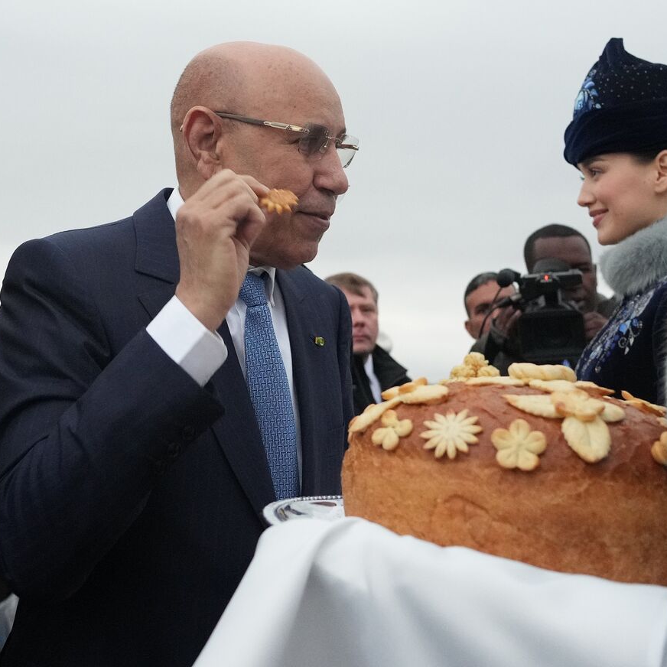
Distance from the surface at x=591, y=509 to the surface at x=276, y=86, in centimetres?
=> ~81.8 cm.
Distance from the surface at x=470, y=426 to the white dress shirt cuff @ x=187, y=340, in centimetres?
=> ~42.3 cm.
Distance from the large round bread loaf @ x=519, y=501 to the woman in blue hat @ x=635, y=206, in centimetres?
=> ~82.4 cm.
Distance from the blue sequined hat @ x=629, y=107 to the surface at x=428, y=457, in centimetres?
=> ~82.0 cm.
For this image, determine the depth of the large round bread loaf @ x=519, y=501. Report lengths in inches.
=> ~51.1 in.
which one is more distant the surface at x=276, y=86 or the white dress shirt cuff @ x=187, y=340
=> The surface at x=276, y=86.
